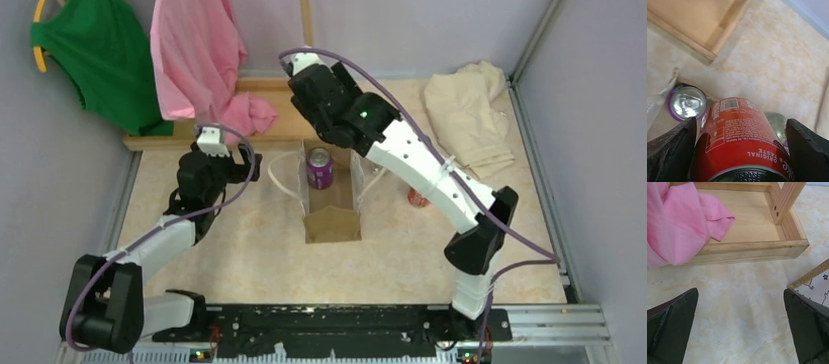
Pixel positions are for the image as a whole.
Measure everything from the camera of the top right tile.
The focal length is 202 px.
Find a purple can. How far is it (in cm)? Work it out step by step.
Location: (687, 102)
Endpoints: (668, 104), (707, 99)
Size in pixels = sqrt((707 - 668)^2 + (104 - 99)^2) = 39 px
Real size ≈ 6.0 cm
Depth = focal length * real size / size in pixels = 202 * 6.0 / 39 = 31.1 cm
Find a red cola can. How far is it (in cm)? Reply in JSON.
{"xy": [738, 139], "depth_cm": 10.7}
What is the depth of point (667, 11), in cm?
42.3
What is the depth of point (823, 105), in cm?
55.3
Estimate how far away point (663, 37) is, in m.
0.418
